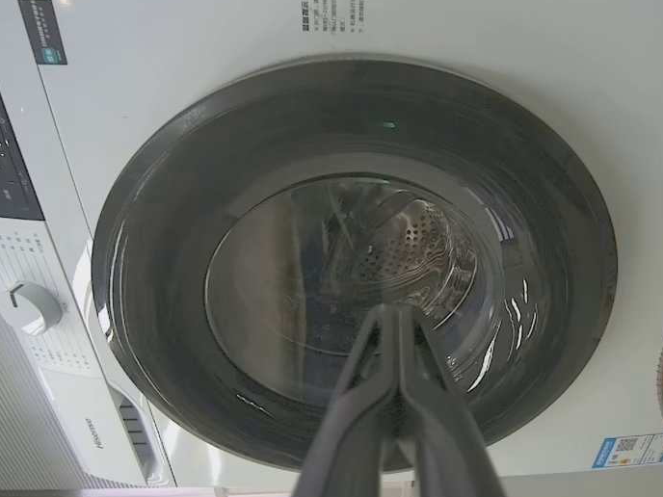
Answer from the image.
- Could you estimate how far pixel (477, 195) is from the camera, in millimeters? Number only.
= 380
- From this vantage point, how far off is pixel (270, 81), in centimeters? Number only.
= 33.1
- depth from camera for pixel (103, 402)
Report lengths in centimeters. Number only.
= 56.7
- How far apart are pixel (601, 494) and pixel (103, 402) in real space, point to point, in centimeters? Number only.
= 85.0
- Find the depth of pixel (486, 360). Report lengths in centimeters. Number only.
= 48.7
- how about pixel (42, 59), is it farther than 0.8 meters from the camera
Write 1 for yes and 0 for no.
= 0
